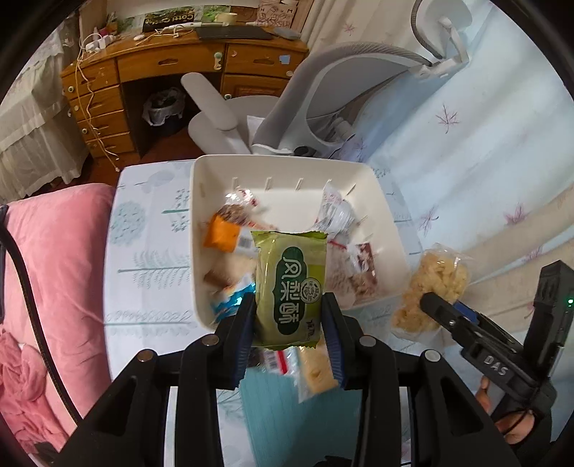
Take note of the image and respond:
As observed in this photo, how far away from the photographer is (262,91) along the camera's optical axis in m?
0.863

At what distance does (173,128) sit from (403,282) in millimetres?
1444

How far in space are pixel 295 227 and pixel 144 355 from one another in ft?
1.126

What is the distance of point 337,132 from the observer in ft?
1.794

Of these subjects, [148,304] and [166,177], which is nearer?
[148,304]

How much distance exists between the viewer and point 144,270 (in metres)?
0.296

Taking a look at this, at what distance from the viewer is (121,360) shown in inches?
9.14

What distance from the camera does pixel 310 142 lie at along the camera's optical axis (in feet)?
1.709

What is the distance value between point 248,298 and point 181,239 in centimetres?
26.9

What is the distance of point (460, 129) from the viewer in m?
0.304

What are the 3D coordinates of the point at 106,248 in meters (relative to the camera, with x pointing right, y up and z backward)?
(-0.306, -0.010, -0.287)

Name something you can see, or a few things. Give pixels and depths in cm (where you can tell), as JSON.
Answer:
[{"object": "pink pillow", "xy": [53, 269]}, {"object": "yellow snack packet", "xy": [315, 374], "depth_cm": 27.1}, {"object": "floral bedsheet", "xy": [484, 144]}, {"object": "green snack packet", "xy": [290, 287], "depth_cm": 10.6}, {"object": "grey office chair", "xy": [323, 100]}, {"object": "wooden desk", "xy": [161, 71], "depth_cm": 61.8}]

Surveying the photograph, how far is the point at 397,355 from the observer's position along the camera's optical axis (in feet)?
0.236

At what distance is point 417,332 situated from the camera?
6.77 inches

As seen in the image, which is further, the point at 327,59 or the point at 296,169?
the point at 296,169

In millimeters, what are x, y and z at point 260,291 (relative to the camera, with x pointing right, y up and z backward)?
(-12, -23, -103)

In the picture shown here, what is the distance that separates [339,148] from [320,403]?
63.6 cm

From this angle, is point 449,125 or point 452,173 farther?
point 452,173
